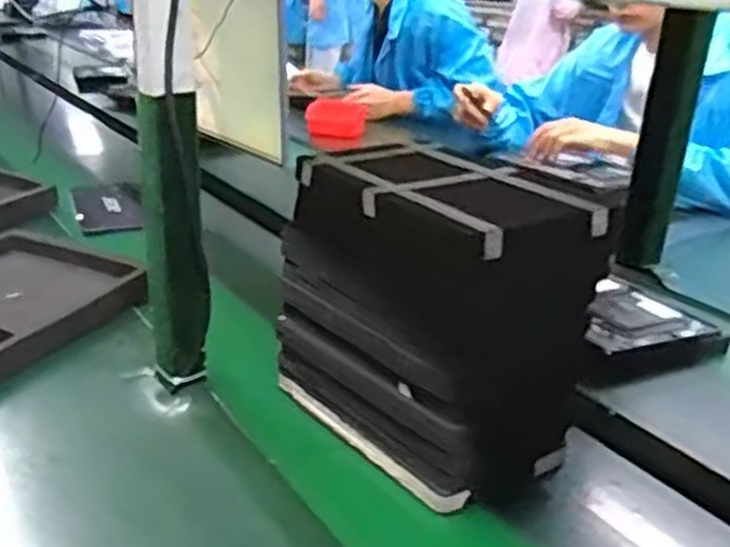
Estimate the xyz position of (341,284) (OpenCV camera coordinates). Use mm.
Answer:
(-25, 12, 723)

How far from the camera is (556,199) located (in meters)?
0.66

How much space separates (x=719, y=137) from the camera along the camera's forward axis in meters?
1.55

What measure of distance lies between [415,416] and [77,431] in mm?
320

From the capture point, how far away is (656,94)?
111.3 centimetres

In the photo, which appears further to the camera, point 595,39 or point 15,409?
point 595,39

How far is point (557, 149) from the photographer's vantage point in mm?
1525

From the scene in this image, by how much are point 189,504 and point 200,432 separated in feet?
0.34

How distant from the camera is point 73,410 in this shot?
755 millimetres

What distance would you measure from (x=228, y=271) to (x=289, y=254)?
281 mm

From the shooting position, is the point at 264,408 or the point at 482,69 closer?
the point at 264,408

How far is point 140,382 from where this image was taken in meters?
0.81

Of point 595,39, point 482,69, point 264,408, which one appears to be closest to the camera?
point 264,408

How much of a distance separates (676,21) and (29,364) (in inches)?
34.64

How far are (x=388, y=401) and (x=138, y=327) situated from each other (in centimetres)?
37.4

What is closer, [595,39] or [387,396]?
[387,396]

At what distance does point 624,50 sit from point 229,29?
863 mm

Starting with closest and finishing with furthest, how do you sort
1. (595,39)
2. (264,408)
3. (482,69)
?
(264,408)
(595,39)
(482,69)

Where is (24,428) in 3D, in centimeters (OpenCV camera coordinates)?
(-32.9, 15.1, 71.9)

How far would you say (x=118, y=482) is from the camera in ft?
2.18

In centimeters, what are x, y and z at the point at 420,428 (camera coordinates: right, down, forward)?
(4.2, 13.0, 67.1)

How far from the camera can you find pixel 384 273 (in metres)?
0.69

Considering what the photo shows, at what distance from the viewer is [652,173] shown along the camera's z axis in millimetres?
1139
